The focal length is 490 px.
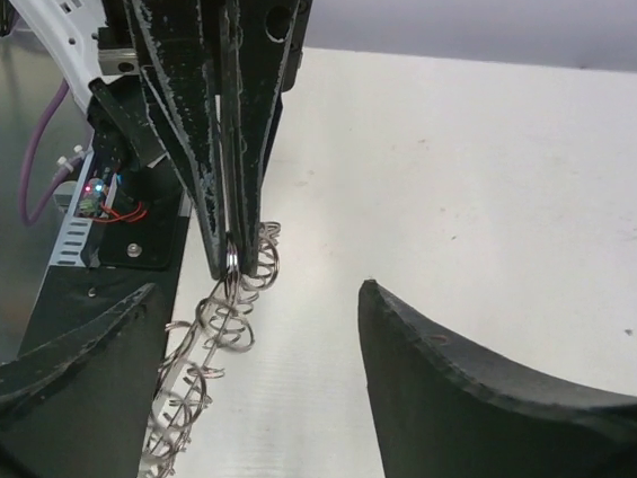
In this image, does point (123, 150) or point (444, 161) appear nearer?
point (123, 150)

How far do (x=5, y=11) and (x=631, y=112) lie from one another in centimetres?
83.4

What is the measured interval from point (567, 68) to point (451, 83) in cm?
21.8

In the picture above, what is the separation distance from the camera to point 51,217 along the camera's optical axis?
47.6cm

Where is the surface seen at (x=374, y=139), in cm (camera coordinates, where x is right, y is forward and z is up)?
(6.4, 58.5, 11.8)

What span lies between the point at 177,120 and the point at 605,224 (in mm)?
532

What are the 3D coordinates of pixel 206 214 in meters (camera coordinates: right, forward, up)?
(-0.040, 0.168, 0.008)

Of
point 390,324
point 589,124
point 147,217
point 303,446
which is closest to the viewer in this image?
point 390,324

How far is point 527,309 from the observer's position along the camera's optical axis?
48.5 centimetres

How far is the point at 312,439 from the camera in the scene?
39.6 cm

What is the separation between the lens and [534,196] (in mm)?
564

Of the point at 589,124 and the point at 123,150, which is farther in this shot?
the point at 589,124

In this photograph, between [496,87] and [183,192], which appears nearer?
[183,192]

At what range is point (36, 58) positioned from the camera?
601mm

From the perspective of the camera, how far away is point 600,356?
0.469 metres

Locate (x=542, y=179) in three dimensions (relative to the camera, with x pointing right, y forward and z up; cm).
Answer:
(25.1, 57.9, 6.7)

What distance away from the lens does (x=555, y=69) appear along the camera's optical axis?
2.278ft

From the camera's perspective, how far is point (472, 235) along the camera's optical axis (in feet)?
1.725

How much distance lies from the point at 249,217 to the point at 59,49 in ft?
1.006

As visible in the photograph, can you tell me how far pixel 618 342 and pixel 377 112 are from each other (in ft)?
1.146

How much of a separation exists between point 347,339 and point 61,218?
314 mm

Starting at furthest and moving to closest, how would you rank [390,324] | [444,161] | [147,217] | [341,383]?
1. [444,161]
2. [147,217]
3. [341,383]
4. [390,324]

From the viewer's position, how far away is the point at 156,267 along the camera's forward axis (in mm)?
454
